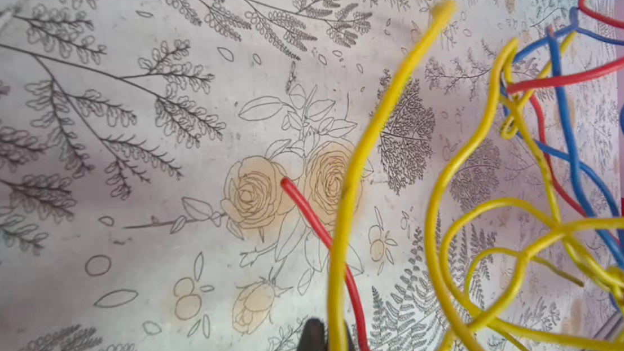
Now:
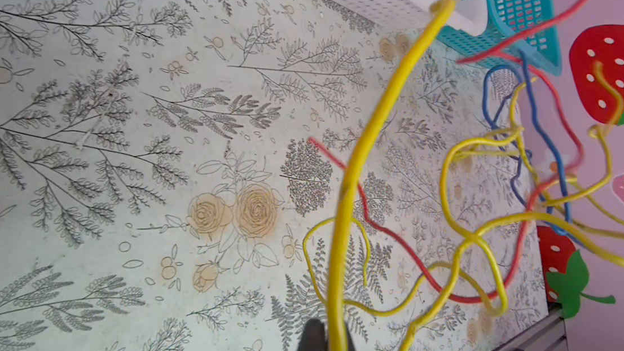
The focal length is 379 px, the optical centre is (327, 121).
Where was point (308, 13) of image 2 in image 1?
out of view
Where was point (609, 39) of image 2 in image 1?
out of view
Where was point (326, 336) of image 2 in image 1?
on the gripper
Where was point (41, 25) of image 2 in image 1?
out of view
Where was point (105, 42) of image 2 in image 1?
out of view
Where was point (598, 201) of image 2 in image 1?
out of view
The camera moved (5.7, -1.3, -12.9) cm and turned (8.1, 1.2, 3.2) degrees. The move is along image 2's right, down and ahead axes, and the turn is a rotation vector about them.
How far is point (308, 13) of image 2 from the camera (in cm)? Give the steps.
Same point in image 1: out of view, so can't triangulate
Estimated depth ≈ 37.4 cm
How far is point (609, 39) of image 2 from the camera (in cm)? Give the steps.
Same point in image 1: out of view, so can't triangulate
Estimated depth ≈ 69.4 cm
